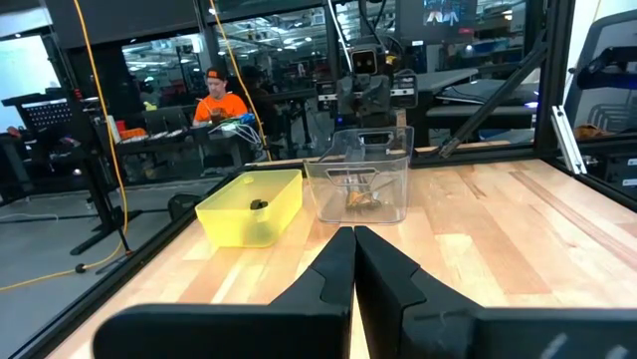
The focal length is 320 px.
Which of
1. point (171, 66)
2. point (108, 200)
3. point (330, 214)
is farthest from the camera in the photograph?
point (171, 66)

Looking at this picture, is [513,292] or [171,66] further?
[171,66]

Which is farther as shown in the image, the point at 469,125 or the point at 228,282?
the point at 469,125

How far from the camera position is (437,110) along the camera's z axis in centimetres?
104.4

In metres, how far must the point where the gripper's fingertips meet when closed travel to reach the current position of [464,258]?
0.345

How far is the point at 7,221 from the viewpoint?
3.374 metres

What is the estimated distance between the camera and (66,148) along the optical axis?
2.104 meters

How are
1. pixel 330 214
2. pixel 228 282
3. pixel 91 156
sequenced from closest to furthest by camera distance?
pixel 228 282 → pixel 330 214 → pixel 91 156

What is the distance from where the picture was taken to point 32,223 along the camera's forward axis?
3240 mm

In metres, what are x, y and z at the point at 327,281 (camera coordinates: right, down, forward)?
(0.001, 0.020, 0.066)

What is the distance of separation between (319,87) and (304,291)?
567 mm

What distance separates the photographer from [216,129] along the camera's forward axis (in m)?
2.205

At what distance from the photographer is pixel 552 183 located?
1.867ft

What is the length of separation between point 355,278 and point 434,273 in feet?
1.104

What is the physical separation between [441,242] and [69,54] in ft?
14.283

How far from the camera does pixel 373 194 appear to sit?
19.36 inches

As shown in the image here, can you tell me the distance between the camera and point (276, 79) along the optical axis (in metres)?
3.500

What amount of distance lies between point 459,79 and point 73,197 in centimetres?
438.5

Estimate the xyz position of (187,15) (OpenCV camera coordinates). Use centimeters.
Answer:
(-135.9, -170.0, 325.0)

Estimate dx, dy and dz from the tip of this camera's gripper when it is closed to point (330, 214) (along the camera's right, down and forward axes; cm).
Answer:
(0.6, 3.4, 42.8)

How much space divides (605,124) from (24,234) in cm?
425.4

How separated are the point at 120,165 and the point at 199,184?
1.297 m

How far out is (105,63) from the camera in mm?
3443

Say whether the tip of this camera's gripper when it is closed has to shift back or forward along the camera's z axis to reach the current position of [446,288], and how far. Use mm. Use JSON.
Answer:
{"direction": "back", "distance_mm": 45}

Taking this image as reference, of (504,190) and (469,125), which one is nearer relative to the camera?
(504,190)

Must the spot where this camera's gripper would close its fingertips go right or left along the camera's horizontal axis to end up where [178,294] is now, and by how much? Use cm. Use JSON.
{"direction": "left", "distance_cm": 19.2}

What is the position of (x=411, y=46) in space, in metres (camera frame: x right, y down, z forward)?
(0.292, -0.440, 1.036)
